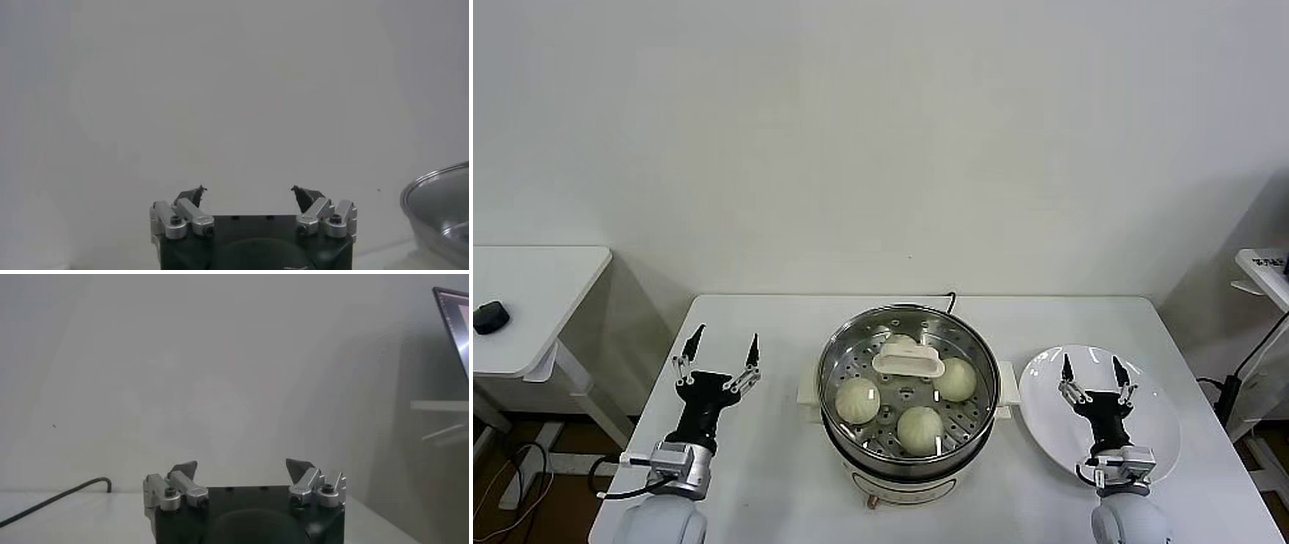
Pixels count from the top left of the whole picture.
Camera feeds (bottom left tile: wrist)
**What distance is the spot at column 365, row 367 from the camera at? (Unit: inches)**
21.2 in

**What's the camera's distance to the spot at column 459, row 392? (Unit: inches)**
22.6 in

**How far into the scene is the spot at column 320, row 300, counting from the camera? (Unit: inches)**
20.4 in

**How far into the scene is the spot at column 112, row 336, counting from the camera? (Unit: inches)**
18.6 in

**Along the viewing direction, how far away is the spot at column 31, row 351? (Unit: inches)**
17.9 in

